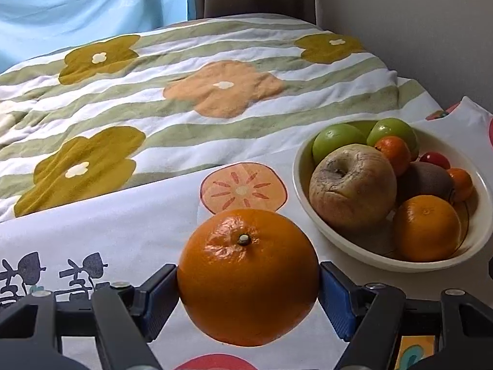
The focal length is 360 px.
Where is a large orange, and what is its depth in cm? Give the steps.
Location: (248, 277)
Edges: (178, 280), (318, 275)
Span in pixels = sqrt((318 - 178)^2 + (280 - 275)^2) = 140 px
True span: about 5.3 cm
Depth = focal length * true span / span in pixels = 360 * 5.3 / 140 = 13.6 cm
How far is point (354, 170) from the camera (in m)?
0.266
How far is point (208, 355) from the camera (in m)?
0.235
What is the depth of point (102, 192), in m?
0.595
